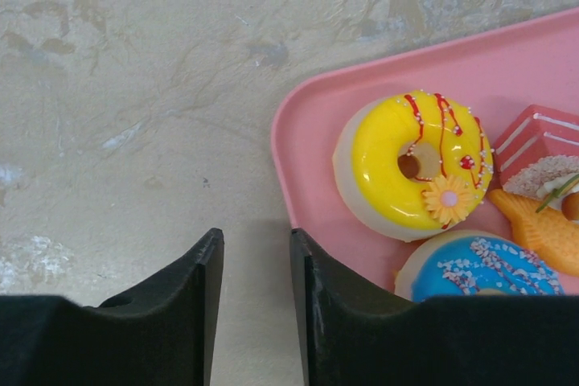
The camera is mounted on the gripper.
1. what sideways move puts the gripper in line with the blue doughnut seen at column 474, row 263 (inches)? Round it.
right by 4 inches
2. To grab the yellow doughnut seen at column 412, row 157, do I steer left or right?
right
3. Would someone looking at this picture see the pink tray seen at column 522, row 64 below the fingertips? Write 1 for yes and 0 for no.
0
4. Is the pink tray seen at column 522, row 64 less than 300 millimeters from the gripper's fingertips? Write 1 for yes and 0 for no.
1
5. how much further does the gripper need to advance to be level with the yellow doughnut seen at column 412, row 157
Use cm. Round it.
3 centimeters
